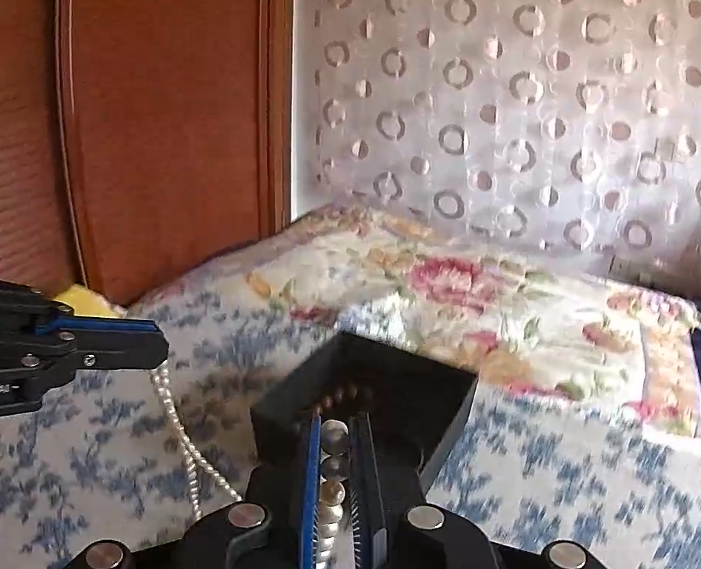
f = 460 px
So how far away from us is the spot at column 410, row 343 in this picture? Answer: 97.3 centimetres
The spot at column 37, row 333 from the spot at column 193, row 113, distance? Answer: 113.2 centimetres
i need the depth for the spot at column 296, row 498 Answer: 8.3 centimetres
The spot at column 696, row 408 vs the spot at column 37, row 333: how much deeper into the scene is the first? Answer: 61.0 centimetres
How far away does the spot at column 534, row 130 sit from the point where this was shot? Answer: 188.2 centimetres
What's the camera's distance to the spot at column 193, row 113? Answer: 113.8 centimetres
